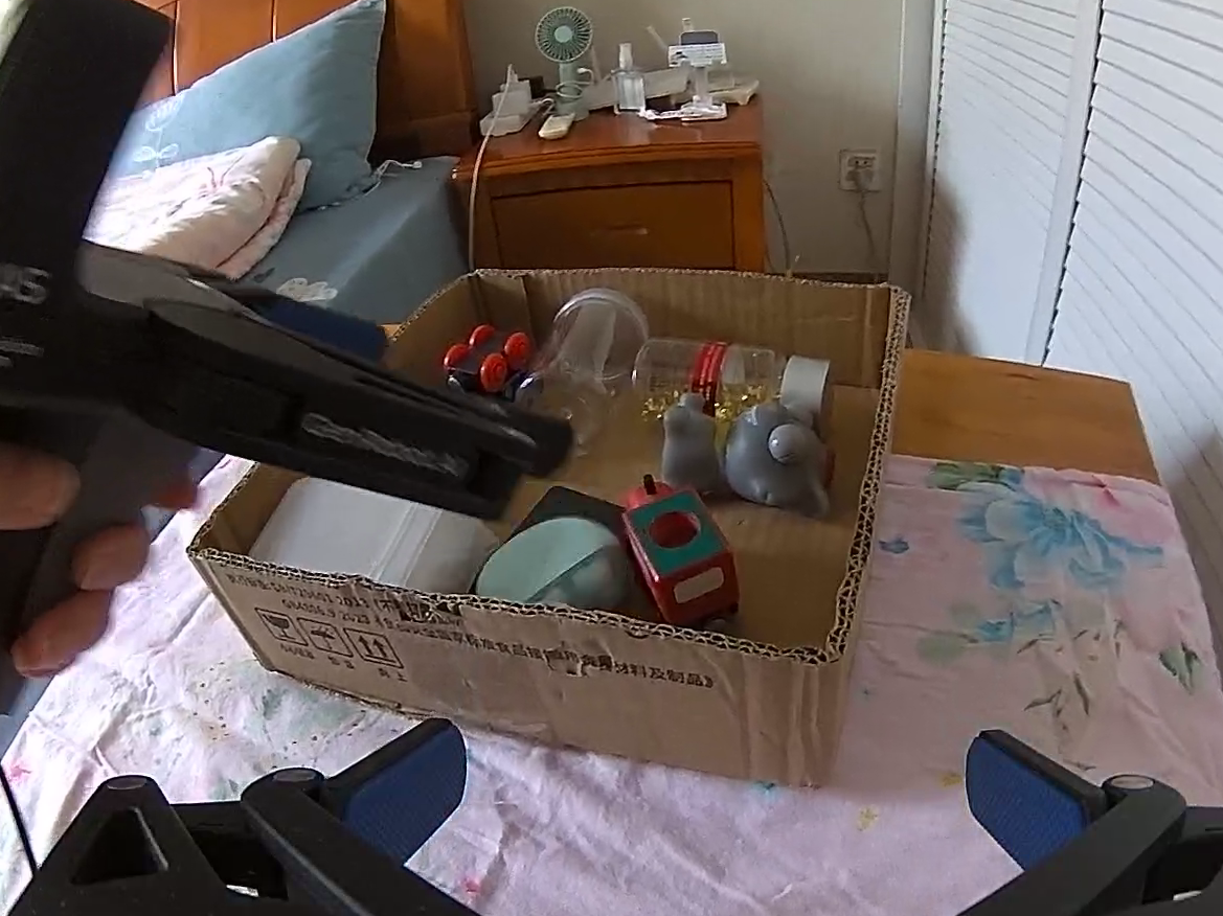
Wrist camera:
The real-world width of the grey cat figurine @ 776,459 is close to 42 millimeters.
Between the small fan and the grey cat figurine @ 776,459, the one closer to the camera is the grey cat figurine.
